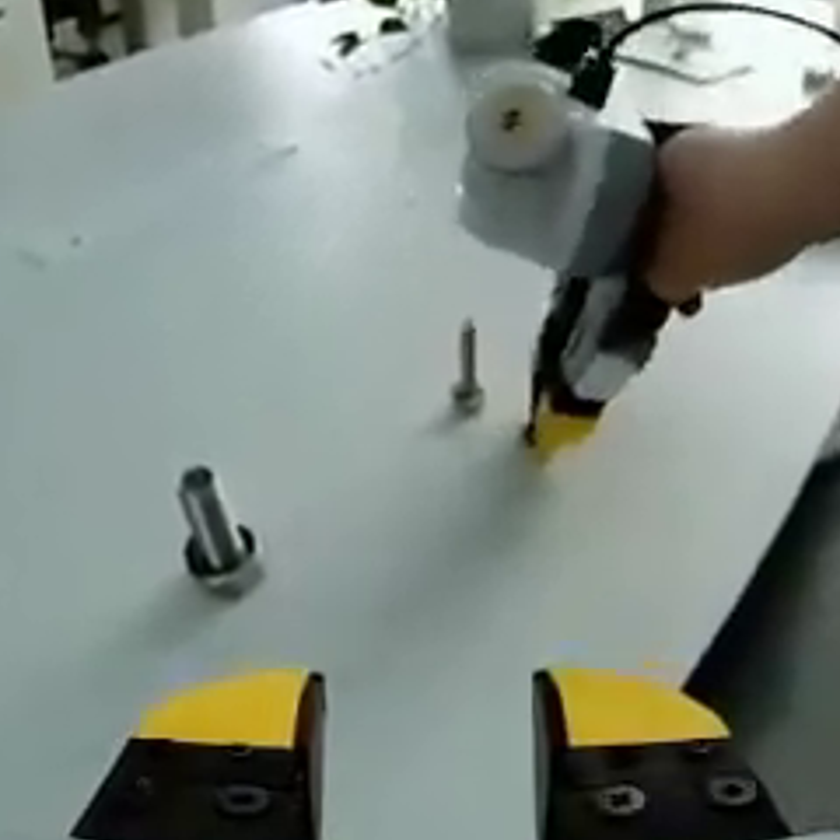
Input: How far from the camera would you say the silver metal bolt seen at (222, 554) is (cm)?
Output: approximately 31.1 centimeters
